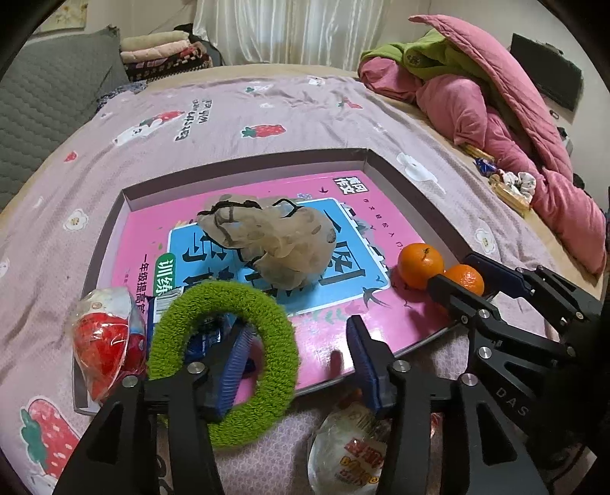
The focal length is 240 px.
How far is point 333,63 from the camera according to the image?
6.517ft

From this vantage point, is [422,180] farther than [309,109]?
No

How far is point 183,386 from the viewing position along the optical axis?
0.209 feet

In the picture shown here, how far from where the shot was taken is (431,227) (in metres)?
0.199

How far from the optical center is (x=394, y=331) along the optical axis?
145 millimetres

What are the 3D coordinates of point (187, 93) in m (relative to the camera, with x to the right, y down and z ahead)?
(-0.340, -0.500, 0.509)

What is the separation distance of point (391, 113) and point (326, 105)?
160 mm

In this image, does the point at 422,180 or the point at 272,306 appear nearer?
the point at 272,306

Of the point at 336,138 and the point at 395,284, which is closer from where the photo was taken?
the point at 395,284

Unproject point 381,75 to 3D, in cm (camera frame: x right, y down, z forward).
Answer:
(30.3, -70.1, 64.7)

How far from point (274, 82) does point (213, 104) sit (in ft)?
0.861

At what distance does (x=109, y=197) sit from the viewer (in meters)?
0.221

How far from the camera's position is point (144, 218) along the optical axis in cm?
20.6

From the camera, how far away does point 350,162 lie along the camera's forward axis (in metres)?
0.268

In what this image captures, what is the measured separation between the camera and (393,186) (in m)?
0.240

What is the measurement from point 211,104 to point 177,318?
0.529 m

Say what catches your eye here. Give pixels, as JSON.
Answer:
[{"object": "green fuzzy ring", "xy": [280, 355]}]

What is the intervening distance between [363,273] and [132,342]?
163 millimetres
